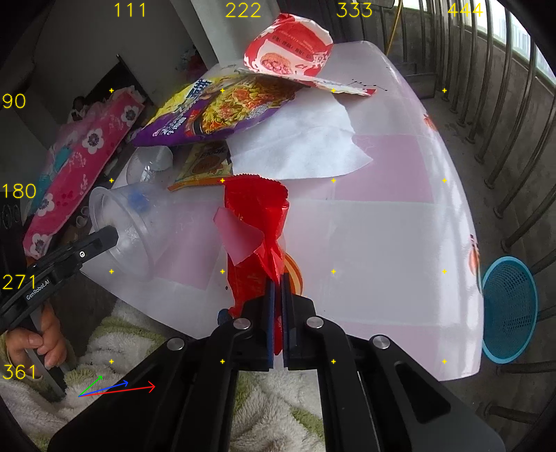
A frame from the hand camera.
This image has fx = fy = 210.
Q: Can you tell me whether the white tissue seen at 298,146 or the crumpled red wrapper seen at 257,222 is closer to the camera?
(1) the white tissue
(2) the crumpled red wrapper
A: 2
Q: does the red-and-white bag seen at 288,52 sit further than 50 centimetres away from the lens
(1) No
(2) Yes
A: 1
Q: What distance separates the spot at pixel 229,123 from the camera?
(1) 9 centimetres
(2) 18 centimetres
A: 2
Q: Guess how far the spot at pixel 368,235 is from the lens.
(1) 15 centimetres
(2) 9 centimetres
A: 1
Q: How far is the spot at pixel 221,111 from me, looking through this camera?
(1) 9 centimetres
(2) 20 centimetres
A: 2
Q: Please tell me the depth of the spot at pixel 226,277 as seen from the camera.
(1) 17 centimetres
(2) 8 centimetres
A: 1
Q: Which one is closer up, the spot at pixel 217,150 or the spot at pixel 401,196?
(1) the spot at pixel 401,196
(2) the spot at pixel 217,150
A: 1
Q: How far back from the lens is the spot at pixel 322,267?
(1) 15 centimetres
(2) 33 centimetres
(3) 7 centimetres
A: 1
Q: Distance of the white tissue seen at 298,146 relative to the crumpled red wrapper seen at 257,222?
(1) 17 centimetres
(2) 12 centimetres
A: 2
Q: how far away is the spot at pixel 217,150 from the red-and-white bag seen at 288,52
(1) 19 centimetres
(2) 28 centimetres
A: 1
